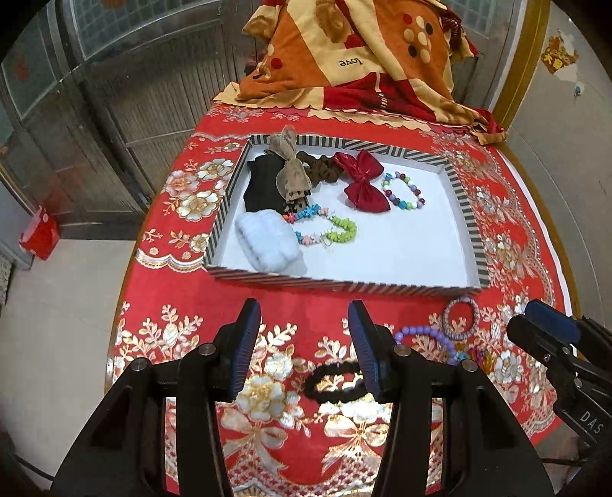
(1) Looking at this photo, what's the depth of point column 404, row 115? In inches, please.
Solution: about 17.6 inches
(2) Looking at this photo, what's the depth of point column 400, row 311? In inches, please.
Solution: about 9.5 inches
(3) Looking at this photo, what's the depth of point column 435, row 198? In inches, please.
Solution: about 12.6 inches
(4) Looking at this photo, what's the depth of point column 305, row 358? In inches, please.
Solution: about 8.6 inches
(5) Looking at this photo, what's the depth of point column 139, row 228? In inches, please.
Solution: about 49.6 inches
